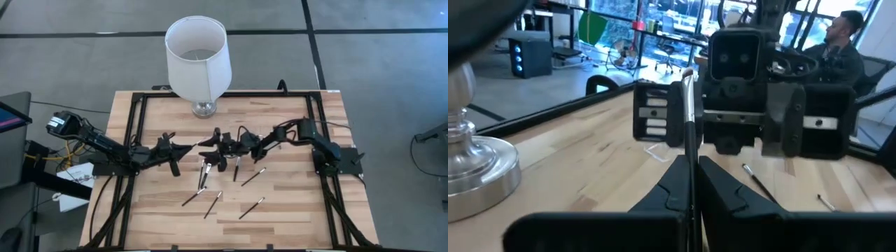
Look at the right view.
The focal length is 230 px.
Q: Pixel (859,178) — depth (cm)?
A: 50.1 cm
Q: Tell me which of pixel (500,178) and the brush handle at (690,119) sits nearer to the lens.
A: the brush handle at (690,119)
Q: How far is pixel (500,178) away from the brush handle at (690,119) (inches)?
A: 10.8 in
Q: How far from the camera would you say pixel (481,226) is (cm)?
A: 24.4 cm
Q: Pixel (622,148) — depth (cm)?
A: 43.6 cm
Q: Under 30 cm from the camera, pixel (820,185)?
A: no
